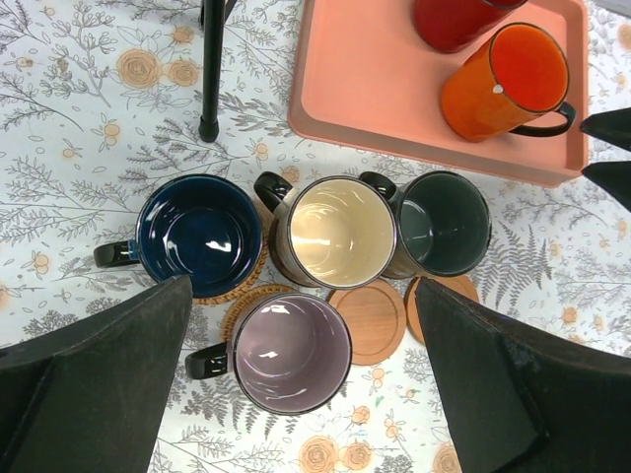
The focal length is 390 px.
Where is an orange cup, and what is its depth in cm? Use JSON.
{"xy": [514, 81], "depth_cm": 40.9}
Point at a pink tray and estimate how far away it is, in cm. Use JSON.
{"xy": [369, 78], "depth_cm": 40.8}
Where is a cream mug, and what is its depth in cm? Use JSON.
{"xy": [333, 229], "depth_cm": 37.9}
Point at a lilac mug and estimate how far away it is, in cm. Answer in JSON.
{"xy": [288, 352], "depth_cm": 36.0}
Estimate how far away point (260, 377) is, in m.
0.344
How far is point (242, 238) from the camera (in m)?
0.354
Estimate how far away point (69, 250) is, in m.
0.336
